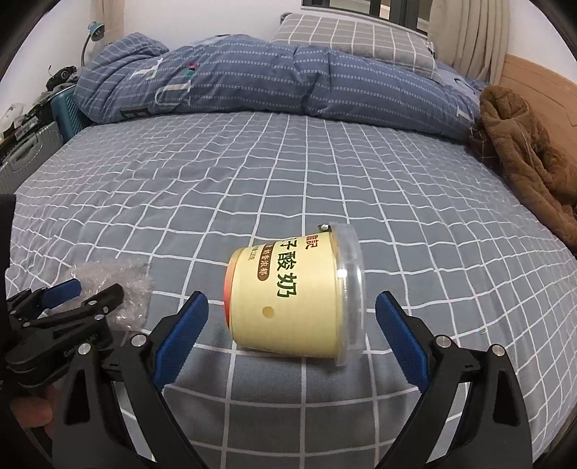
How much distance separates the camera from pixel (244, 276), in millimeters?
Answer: about 110 millimetres
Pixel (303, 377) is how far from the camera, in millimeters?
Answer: about 129 millimetres
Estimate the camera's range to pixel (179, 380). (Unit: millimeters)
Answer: about 117 millimetres
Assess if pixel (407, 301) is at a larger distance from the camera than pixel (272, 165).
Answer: no
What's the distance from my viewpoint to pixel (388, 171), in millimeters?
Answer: about 361 millimetres
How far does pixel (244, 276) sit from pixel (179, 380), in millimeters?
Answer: about 98 millimetres
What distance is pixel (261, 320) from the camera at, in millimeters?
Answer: about 103 millimetres
